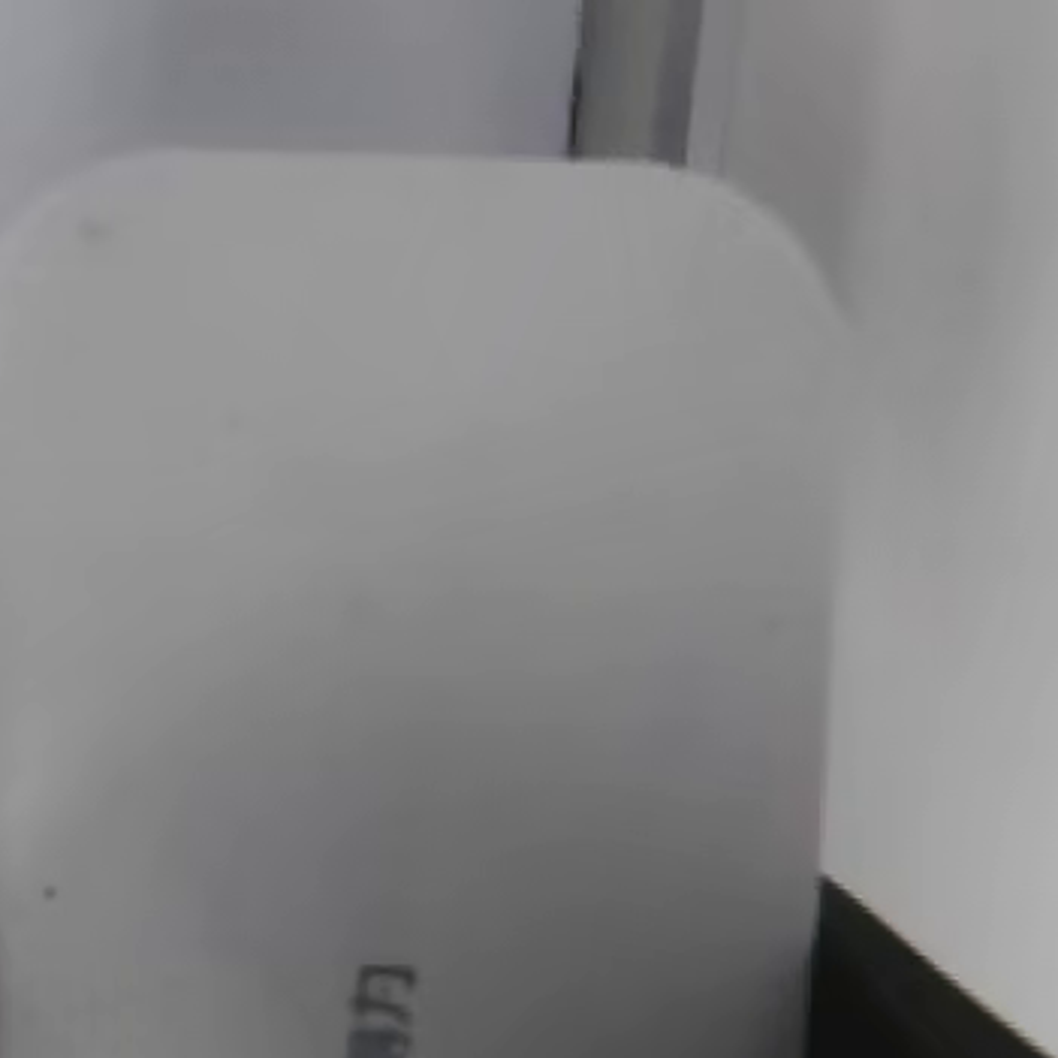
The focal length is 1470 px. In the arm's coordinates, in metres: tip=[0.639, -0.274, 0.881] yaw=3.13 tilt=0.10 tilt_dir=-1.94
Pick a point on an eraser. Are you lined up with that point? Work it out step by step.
Eraser: pixel (396, 758)
Going straight down, the gripper lands at: (372, 978)
Error right in the image ~ 0.001 m
Error up in the image ~ 0.024 m
Image right, in the arm's axes = (cos(yaw), sin(yaw)) = (cos(3.13), sin(3.13)) = (-1.000, 0.012)
Image up, in the arm's axes = (-sin(yaw), cos(yaw)) = (-0.012, -1.000)
Move = error right * image right + error up * image up = 0.001 * (-1.000, 0.012) + 0.024 * (-0.012, -1.000) = (-0.001, -0.024) m
Goal = tip + move = (0.639, -0.274) + (-0.001, -0.024) = (0.638, -0.298) m
Distance to move = sqrt((-0.001)**2 + (-0.024)**2) = 0.024 m
Lined up (within 0.02 m)? 0.024 >= 0.02, so no
